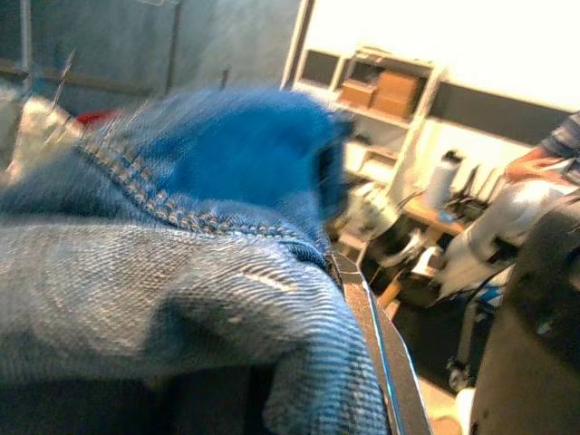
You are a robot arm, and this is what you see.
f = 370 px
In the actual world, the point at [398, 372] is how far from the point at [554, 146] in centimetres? 124.9 centimetres
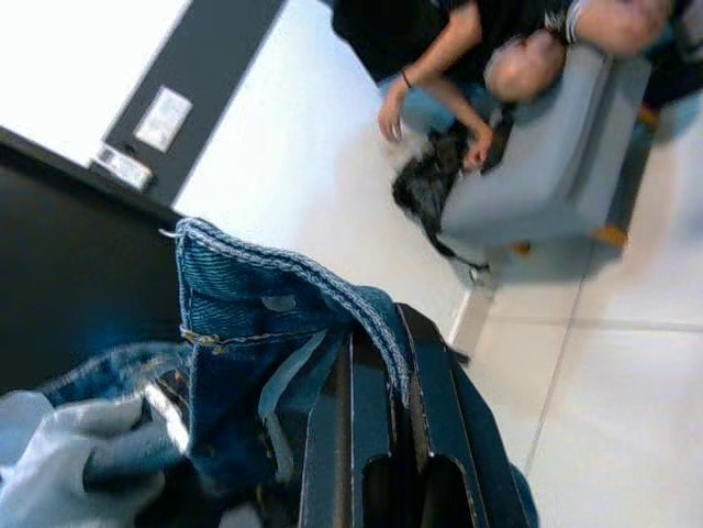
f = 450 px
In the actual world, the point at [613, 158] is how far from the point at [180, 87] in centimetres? 103.6 centimetres
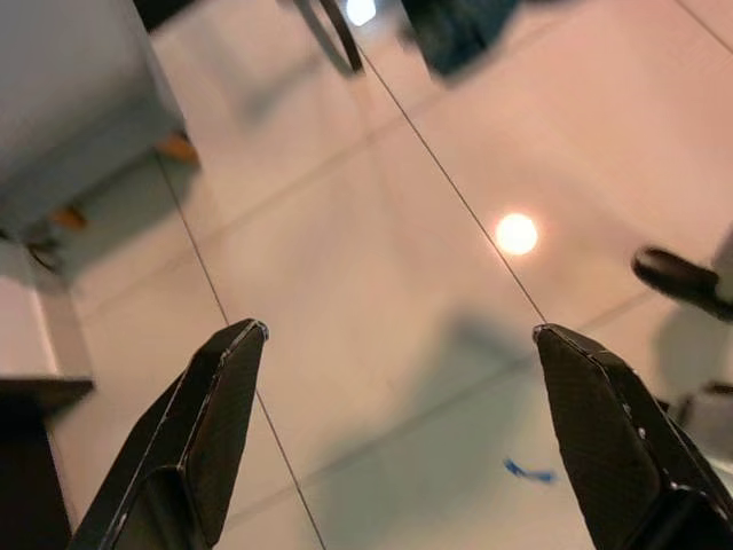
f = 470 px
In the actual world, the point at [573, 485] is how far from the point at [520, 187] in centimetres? 79.8 centimetres
